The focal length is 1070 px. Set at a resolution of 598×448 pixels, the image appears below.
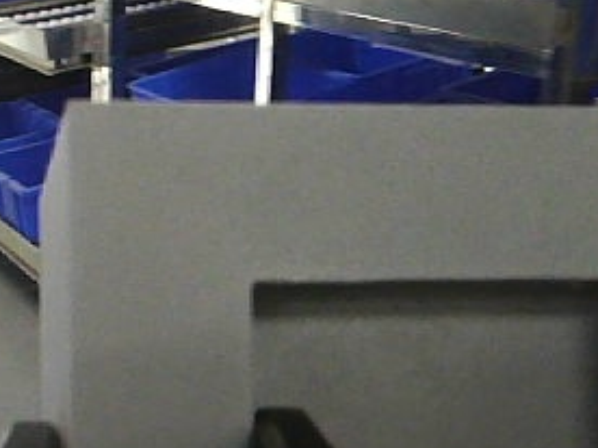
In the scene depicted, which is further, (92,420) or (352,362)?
(352,362)

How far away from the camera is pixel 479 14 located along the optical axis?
1.462m

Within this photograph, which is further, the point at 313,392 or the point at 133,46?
the point at 133,46

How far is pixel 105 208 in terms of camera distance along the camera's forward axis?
111 millimetres

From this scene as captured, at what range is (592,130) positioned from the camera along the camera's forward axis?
0.429 feet

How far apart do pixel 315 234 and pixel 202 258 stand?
0.013 m

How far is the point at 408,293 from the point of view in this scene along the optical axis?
0.424ft

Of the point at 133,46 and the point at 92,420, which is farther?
the point at 133,46

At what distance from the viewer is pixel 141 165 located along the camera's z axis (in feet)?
0.372

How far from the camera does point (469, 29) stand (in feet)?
4.870

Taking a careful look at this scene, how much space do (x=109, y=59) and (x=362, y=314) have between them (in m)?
2.382

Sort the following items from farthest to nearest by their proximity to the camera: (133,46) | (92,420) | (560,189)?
1. (133,46)
2. (560,189)
3. (92,420)

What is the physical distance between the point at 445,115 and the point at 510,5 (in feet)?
4.386

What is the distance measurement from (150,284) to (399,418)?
3.7cm

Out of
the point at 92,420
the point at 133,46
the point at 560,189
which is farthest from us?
the point at 133,46

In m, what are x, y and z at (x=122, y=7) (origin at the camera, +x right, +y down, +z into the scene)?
(-0.404, -0.501, 2.429)

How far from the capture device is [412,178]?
0.403 ft

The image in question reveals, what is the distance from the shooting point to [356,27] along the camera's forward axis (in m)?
1.690

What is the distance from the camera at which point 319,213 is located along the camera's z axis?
0.119 metres

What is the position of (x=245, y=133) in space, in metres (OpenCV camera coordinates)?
(-0.006, -0.010, 0.118)

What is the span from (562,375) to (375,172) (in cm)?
3.7

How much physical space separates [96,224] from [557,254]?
5.4cm

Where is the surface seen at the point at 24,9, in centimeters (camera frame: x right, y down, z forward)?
(-73.7, -58.2, 281.6)
